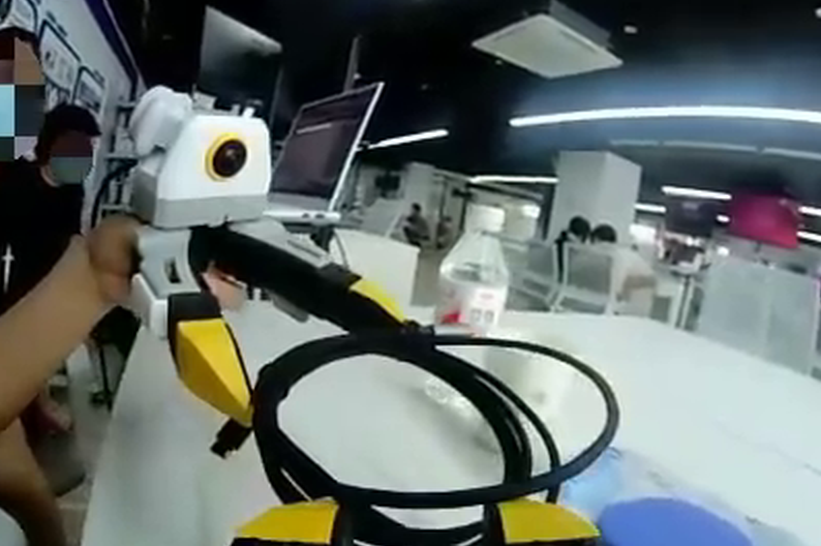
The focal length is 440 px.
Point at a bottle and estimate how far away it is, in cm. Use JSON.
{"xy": [470, 282], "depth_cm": 36.6}
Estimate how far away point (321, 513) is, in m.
0.096
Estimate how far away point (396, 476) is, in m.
0.270
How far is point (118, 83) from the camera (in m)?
3.808
